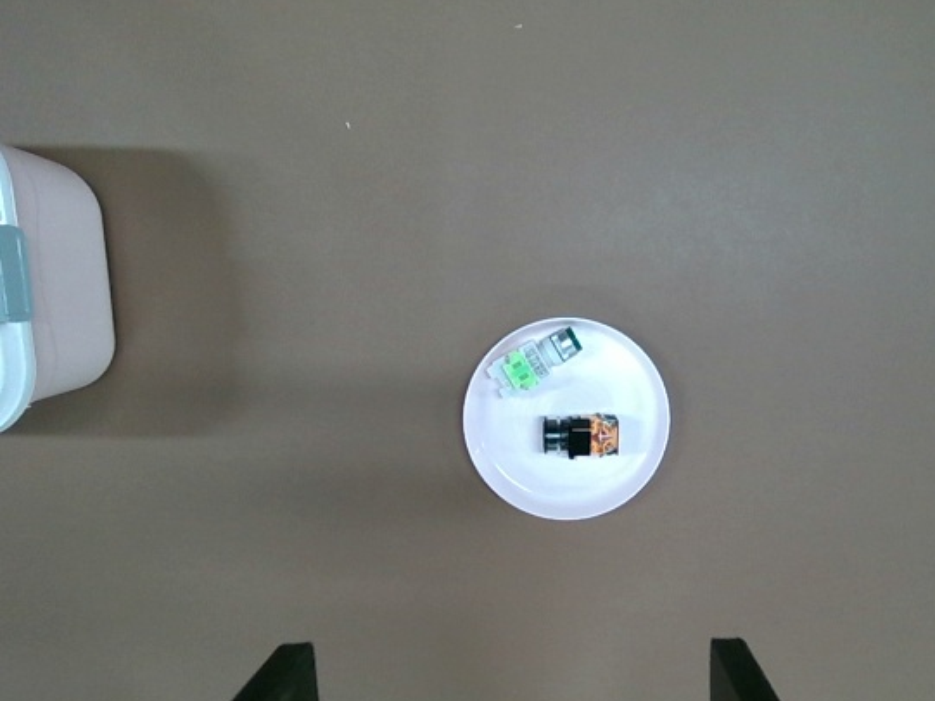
The approach-axis offset between the TCP and the green component at pixel (531, 361) is forty-two centimetres.
The vertical component of the green component at pixel (531, 361)'s offset from the gripper axis, in the wrist image, is five centimetres up.
In the photo, the orange switch at pixel (583, 439) is found to the right of the gripper.
